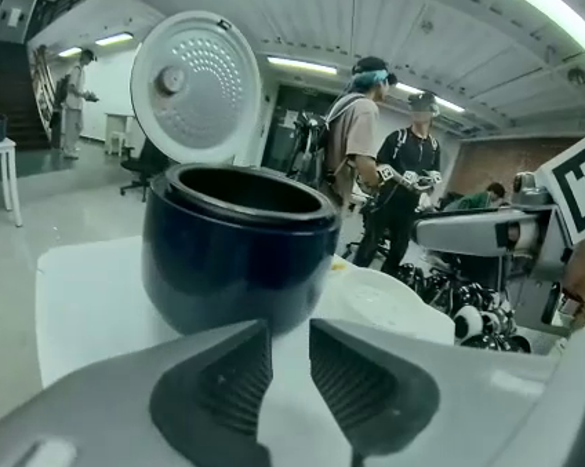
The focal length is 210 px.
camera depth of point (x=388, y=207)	1.5 meters
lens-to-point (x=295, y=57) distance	2.8 meters
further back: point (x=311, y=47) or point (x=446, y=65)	point (x=311, y=47)
